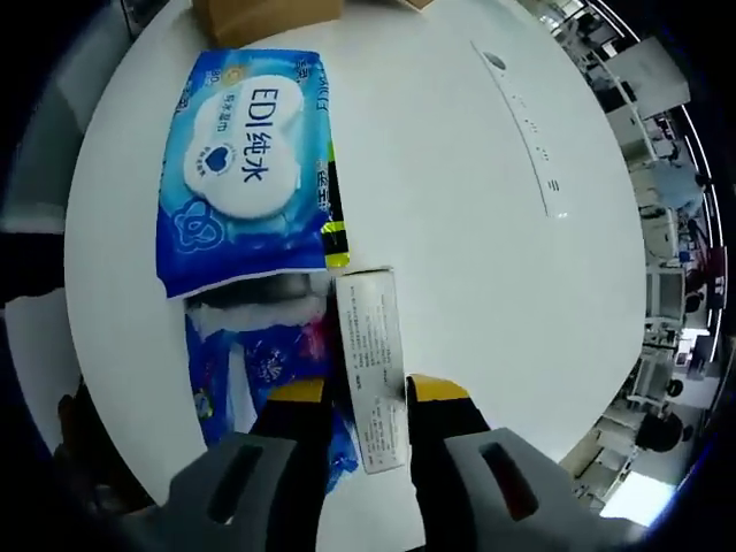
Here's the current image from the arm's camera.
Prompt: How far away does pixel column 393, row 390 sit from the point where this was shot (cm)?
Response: Looks like 11.0 centimetres.

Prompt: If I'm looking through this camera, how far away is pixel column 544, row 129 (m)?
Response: 0.229 metres from the camera.

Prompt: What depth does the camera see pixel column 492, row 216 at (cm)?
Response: 19.7 centimetres or so.

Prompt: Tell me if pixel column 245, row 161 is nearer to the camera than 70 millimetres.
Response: No

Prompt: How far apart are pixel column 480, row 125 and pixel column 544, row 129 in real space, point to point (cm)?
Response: Around 14.2 centimetres.

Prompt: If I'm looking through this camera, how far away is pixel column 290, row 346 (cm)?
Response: Pixel column 290, row 346 sits about 11.5 centimetres away.

